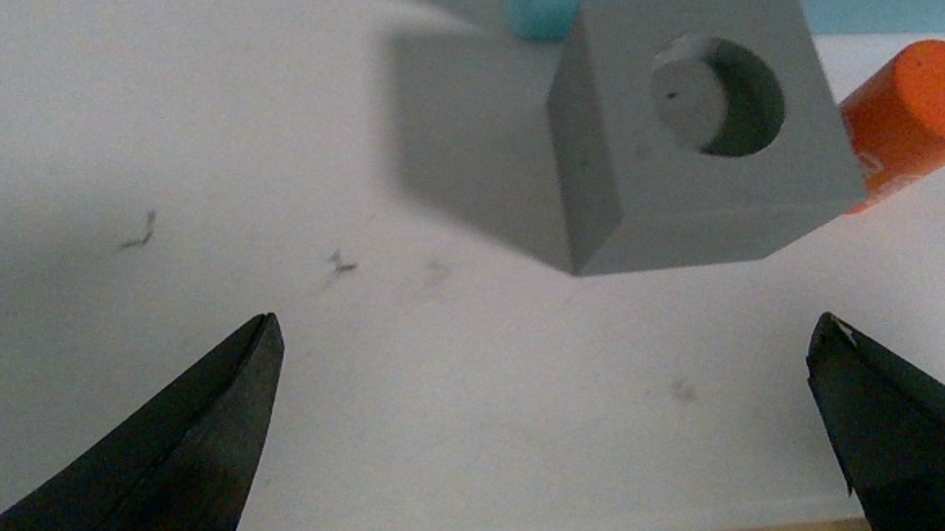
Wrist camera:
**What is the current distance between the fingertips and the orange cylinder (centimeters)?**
21.5 centimeters

